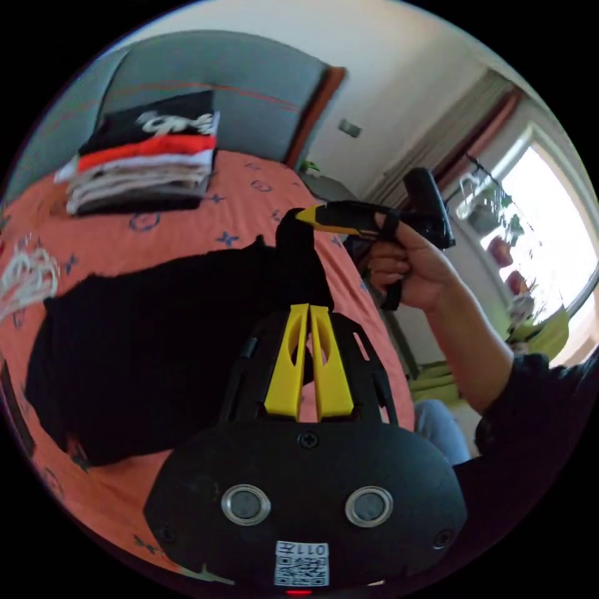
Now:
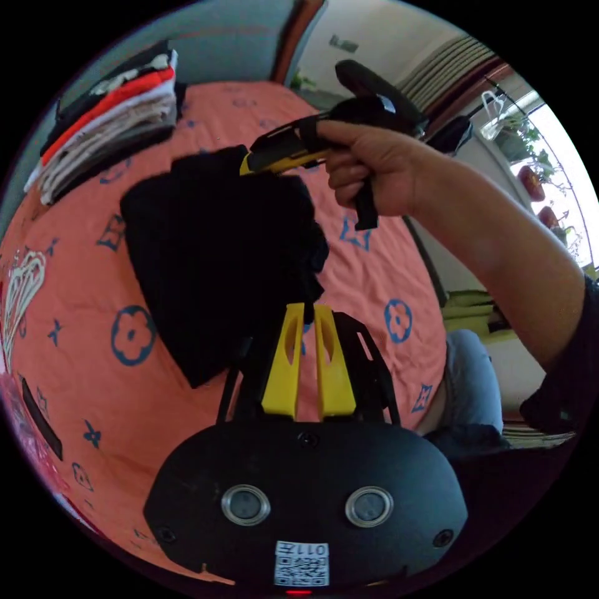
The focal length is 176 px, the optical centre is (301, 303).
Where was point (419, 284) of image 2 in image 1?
[390, 367]
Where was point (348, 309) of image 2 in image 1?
hidden
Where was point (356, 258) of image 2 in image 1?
hidden
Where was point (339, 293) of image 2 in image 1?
hidden
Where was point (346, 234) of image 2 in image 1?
hidden
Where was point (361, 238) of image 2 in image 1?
hidden
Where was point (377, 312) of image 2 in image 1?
hidden
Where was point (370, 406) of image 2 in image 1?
on the gripper
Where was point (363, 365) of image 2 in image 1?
on the gripper
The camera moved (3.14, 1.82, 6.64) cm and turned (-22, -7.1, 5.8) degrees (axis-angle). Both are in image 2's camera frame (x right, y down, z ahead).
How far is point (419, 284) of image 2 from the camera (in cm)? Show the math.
In image 1: (390, 367)
Lens distortion: too large to triangulate
Depth by eye: about 28.2 cm
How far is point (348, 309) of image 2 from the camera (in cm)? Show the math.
In image 1: hidden, so can't triangulate
Depth by eye: about 21.7 cm
